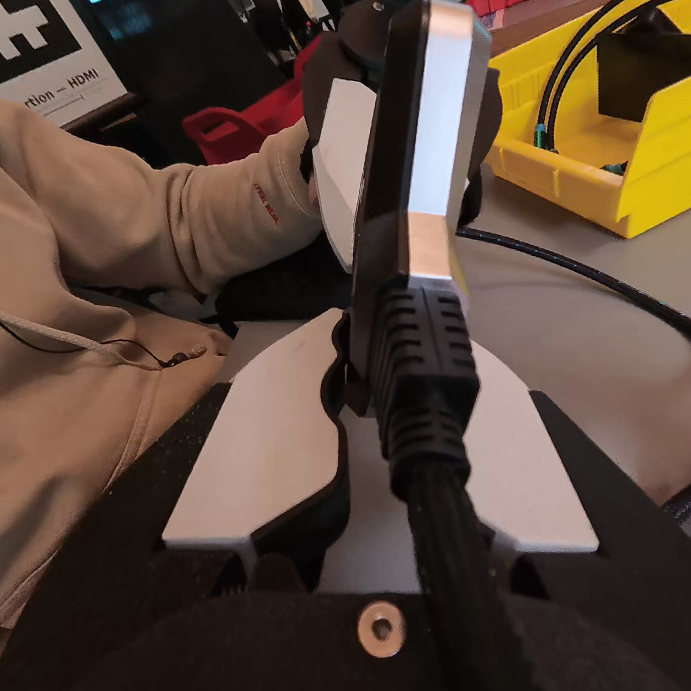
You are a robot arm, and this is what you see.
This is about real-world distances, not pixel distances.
How far would I have to move to get from the spot at pixel (655,417) to the spot at pixel (495,252) in a straight line? 18.5 cm.
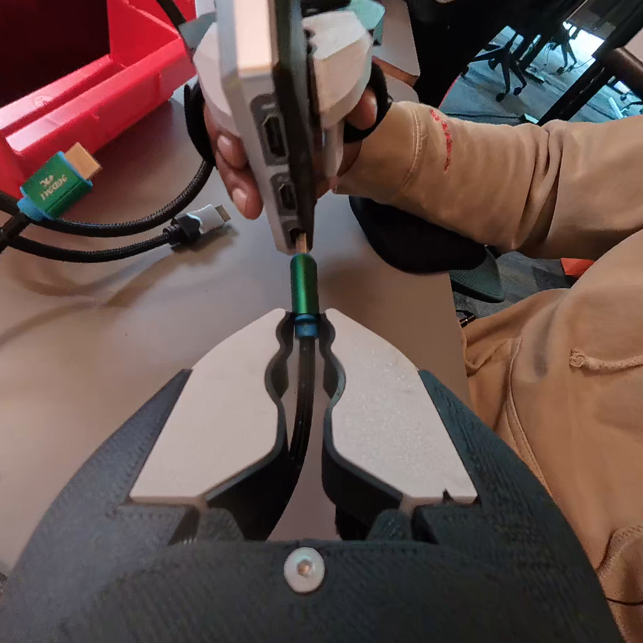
How far would I have to move to get from the spot at pixel (18,551) to the spot at pixel (345,402) in a straight line? 18.1 cm.
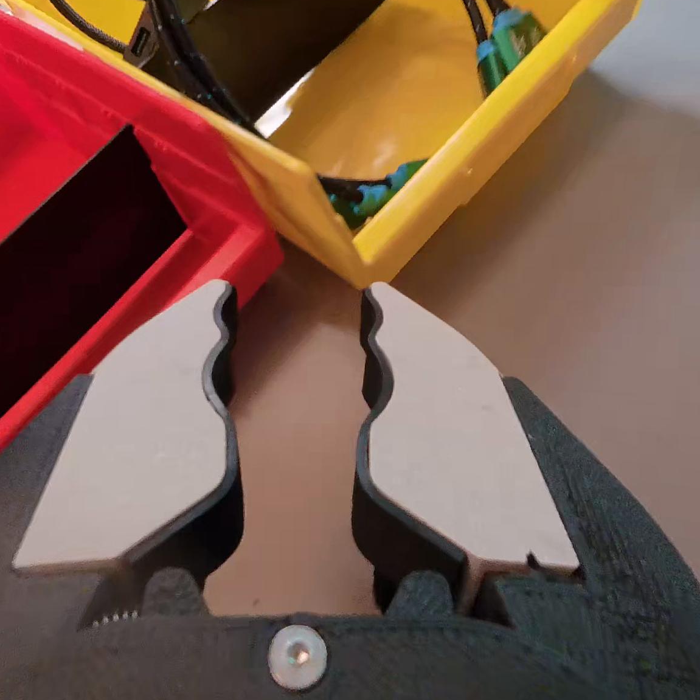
How far would I have to move to get from the spot at pixel (28,433) to the spot at pixel (539,156) in a straight line? 26.8 cm.
